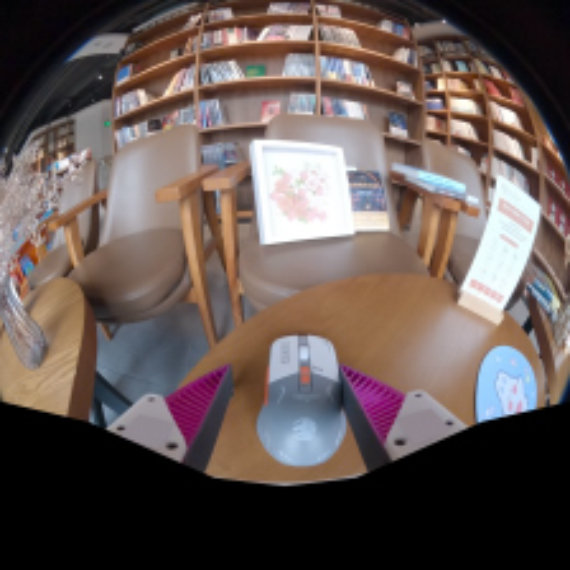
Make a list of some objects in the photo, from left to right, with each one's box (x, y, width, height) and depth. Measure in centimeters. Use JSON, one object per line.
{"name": "brown leather armchair", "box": [51, 125, 170, 221], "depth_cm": 55.8}
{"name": "brown leather armchair", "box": [204, 115, 224, 208], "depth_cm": 48.3}
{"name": "white framed floral picture", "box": [249, 140, 105, 104], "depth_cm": 58.9}
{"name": "dark book", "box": [346, 170, 43, 62], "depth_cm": 66.3}
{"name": "dark book", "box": [389, 112, 18, 25], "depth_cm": 124.8}

